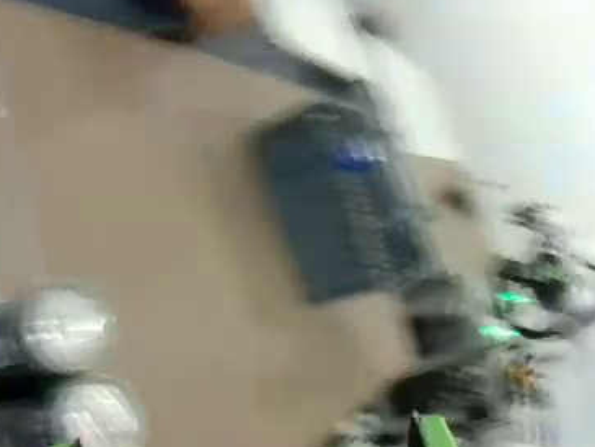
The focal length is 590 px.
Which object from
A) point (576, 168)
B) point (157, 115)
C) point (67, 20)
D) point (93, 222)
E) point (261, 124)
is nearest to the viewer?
point (93, 222)

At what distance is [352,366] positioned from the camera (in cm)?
95.3

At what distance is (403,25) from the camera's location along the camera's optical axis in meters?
4.066

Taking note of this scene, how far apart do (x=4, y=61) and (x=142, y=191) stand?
0.697 ft

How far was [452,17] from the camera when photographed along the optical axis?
3.889 metres

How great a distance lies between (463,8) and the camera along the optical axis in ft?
12.621

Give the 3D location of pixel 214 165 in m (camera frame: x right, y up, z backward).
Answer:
(-0.112, 0.080, -0.795)

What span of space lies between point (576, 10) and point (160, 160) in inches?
146.59

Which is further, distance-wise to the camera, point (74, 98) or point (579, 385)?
point (579, 385)

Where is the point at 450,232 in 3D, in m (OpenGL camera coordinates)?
(0.708, -0.033, -2.659)

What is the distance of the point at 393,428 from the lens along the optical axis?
290.5cm

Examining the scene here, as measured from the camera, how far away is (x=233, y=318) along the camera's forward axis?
28.06 inches

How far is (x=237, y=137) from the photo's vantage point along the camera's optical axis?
0.878 meters

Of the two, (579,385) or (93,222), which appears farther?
(579,385)

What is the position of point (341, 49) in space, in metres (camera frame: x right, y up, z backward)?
(0.127, 0.481, -1.587)

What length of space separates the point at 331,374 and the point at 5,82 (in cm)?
62.4

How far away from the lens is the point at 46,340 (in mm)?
299

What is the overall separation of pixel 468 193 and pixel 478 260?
1.587 ft

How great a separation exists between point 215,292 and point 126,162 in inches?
7.48

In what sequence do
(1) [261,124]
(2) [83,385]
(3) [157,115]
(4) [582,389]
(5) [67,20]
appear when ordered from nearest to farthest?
(2) [83,385] < (5) [67,20] < (3) [157,115] < (1) [261,124] < (4) [582,389]

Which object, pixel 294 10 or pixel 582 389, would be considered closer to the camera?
pixel 294 10

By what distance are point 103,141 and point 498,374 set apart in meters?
2.506

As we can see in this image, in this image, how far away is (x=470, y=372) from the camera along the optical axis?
2.757m
